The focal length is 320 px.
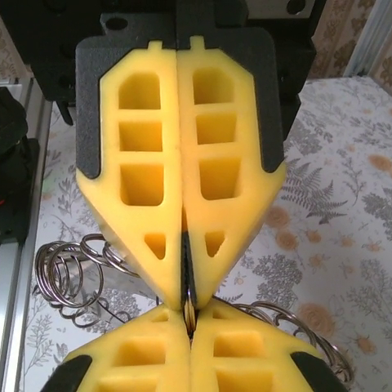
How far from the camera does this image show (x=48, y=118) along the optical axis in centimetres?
56.8

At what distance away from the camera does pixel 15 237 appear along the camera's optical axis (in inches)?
15.27

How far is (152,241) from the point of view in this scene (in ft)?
0.249

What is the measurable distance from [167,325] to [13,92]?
2.259 ft

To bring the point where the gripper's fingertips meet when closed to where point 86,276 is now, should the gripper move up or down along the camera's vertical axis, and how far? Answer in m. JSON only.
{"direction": "down", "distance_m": 0.058}

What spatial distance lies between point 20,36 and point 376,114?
701mm

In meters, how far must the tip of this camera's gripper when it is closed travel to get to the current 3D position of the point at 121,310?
0.281

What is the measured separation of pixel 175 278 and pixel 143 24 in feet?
0.229

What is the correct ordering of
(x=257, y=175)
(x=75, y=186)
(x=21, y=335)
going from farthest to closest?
(x=75, y=186) → (x=21, y=335) → (x=257, y=175)

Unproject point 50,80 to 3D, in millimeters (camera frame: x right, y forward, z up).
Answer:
(-52, 111, 41)

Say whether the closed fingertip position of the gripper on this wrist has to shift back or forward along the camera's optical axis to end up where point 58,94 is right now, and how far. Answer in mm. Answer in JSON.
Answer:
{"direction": "forward", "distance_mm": 23}

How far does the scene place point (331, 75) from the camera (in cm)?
83.2

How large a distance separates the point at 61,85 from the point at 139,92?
0.046 m

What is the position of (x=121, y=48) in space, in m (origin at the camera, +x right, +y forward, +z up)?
(-0.020, 0.083, 0.039)

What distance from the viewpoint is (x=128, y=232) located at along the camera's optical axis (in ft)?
0.241

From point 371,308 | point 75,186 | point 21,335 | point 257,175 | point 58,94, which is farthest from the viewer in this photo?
point 75,186

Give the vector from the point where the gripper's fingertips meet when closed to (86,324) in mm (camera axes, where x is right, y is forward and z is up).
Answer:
(-115, 241, -101)

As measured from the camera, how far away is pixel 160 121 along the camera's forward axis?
3.10 inches

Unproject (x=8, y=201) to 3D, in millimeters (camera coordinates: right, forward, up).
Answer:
(-255, 423, -7)

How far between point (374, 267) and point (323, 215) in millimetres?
93

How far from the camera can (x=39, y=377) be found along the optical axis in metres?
0.298

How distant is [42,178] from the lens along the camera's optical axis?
0.471m

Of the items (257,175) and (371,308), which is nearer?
(257,175)

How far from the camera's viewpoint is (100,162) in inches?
3.00

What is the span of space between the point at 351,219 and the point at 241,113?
0.436 meters

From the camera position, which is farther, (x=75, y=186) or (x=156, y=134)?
(x=75, y=186)

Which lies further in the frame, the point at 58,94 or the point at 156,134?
the point at 58,94
